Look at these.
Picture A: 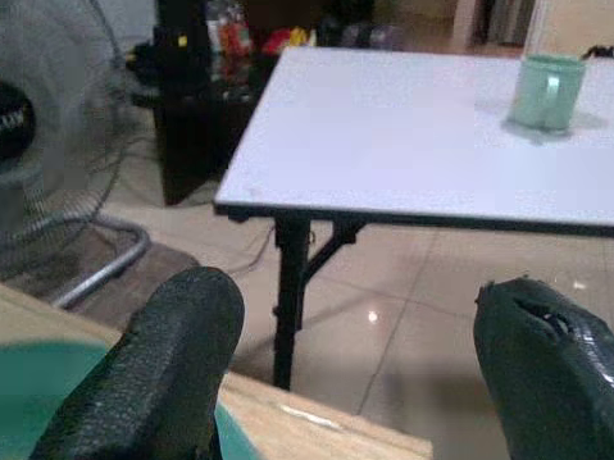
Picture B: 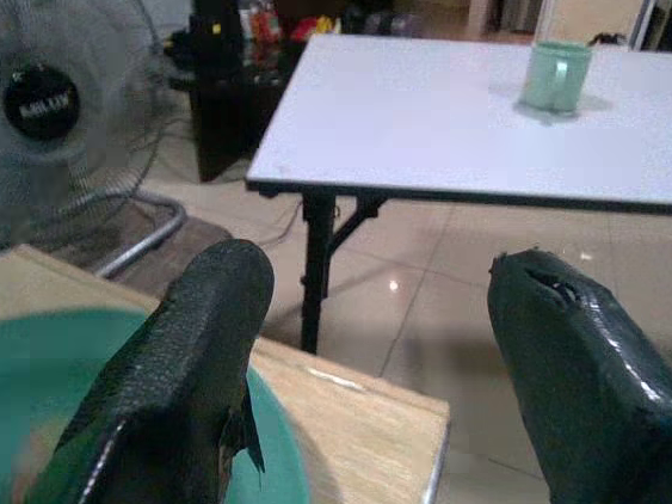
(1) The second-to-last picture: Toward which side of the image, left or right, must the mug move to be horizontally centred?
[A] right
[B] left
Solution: [B] left
